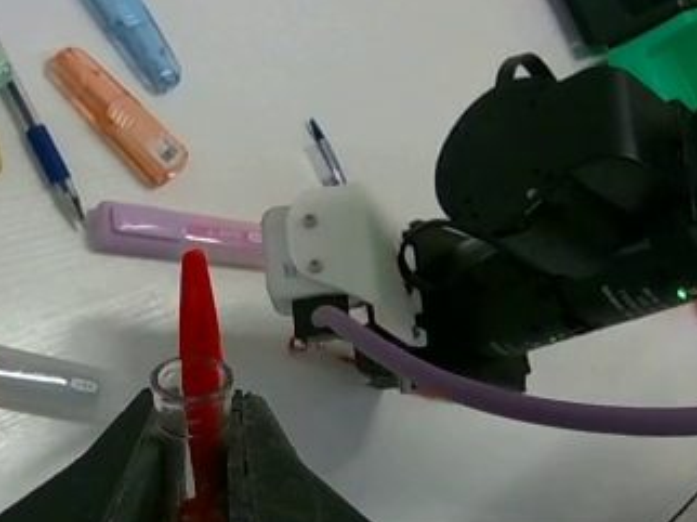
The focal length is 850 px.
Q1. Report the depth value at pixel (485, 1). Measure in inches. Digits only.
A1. 27.6

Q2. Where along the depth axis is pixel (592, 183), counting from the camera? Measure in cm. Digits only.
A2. 28.2

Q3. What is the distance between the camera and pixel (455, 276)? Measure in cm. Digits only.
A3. 38.1

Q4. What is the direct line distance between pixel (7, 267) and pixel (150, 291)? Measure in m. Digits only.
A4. 0.073

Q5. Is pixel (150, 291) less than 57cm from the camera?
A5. yes

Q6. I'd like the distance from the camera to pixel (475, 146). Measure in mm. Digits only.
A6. 303

